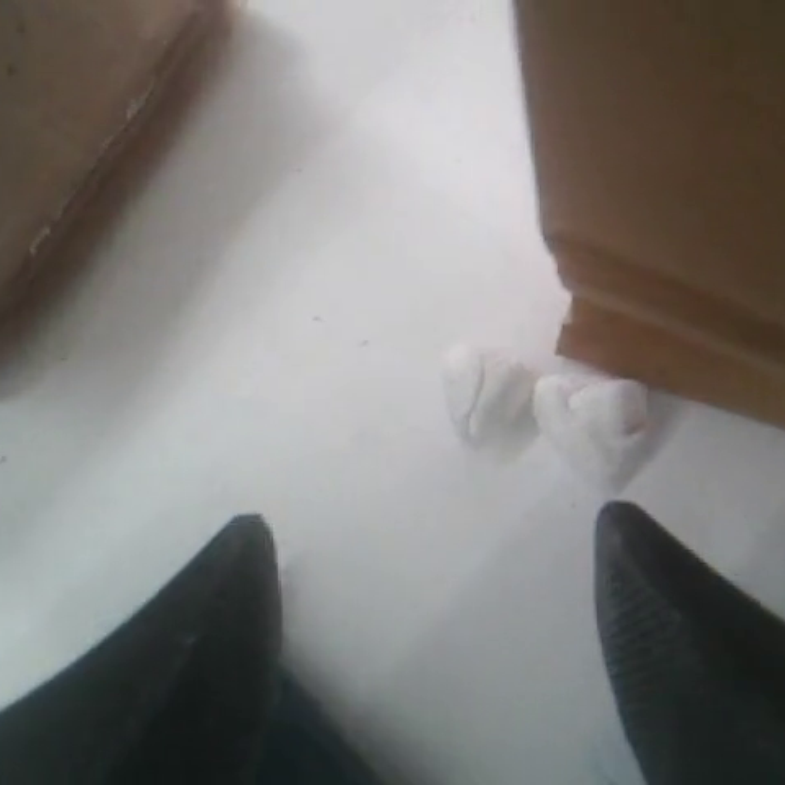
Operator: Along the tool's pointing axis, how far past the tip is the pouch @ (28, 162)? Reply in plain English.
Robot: Depth-wise, along the approach, the pouch @ (28, 162) lies in front of the fingers by 3.4 inches.
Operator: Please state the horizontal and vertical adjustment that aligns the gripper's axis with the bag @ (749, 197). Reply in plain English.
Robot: To center the bag @ (749, 197) on the tool axis, the gripper moves 1.3 inches to the right and 2.3 inches up.
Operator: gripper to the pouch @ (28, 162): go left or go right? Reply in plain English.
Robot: The lateral correction needed for the pouch @ (28, 162) is to the left.
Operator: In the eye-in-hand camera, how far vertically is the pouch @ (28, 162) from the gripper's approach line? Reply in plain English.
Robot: The TCP, moving up or down in the tool frame to center on the pouch @ (28, 162), needs to go 2.0 inches up.
